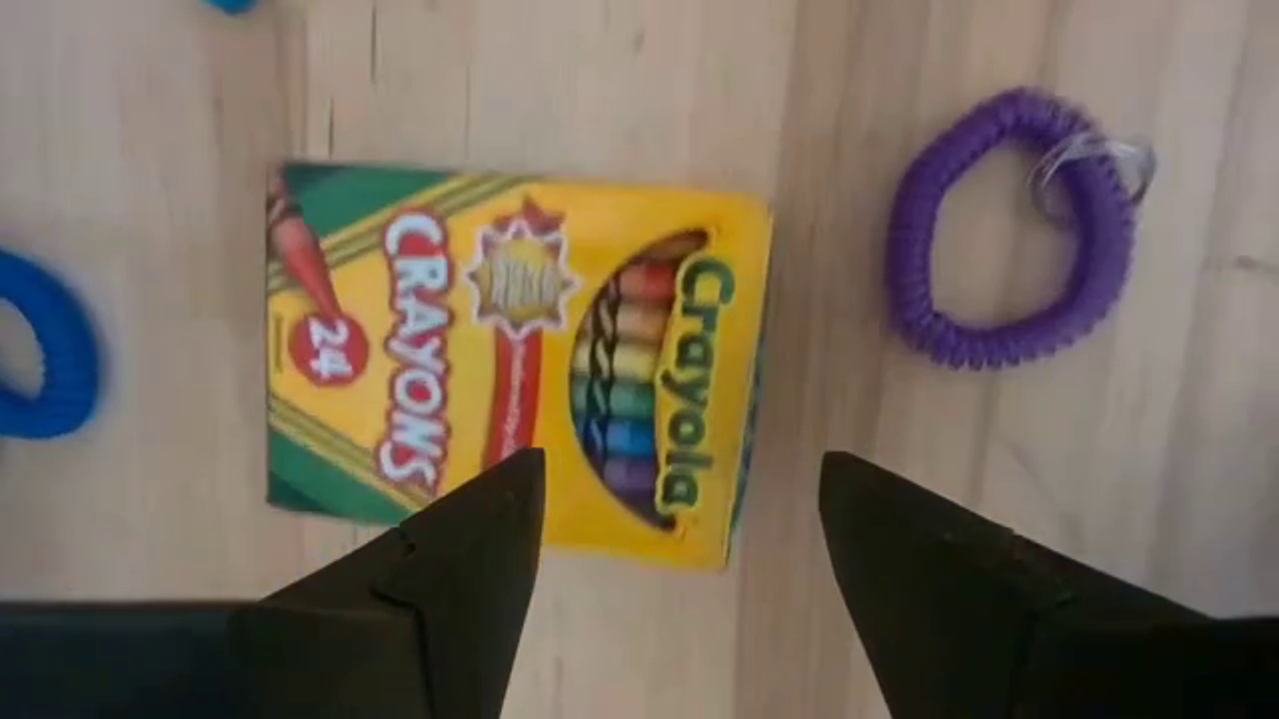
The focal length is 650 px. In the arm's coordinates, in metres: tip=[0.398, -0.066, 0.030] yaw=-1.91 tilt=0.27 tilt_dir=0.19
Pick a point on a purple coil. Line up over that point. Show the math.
Purple coil: pixel (1010, 228)
Where the gripper would land: (700, 451)
Error right in the image ≈ 0.062 m
Error up in the image ≈ 0.043 m
Image right, in the arm's axes = (cos(yaw), sin(yaw)) = (cos(-1.91), sin(-1.91)) = (-0.333, -0.943)
Image up, in the arm's axes = (-sin(yaw), cos(yaw)) = (0.943, -0.333)
Move = error right × image right + error up × image up = 0.062 × (-0.333, -0.943) + 0.043 × (0.943, -0.333) = (0.020, -0.073) m
New position = tip + move = (0.398, -0.066) + (0.020, -0.073) = (0.418, -0.139) m
Distance to move = √(0.020² + (-0.073)²) = 0.076 m
Lined up to begin with (within 0.02 m)? 0.076 ≥ 0.02, so no
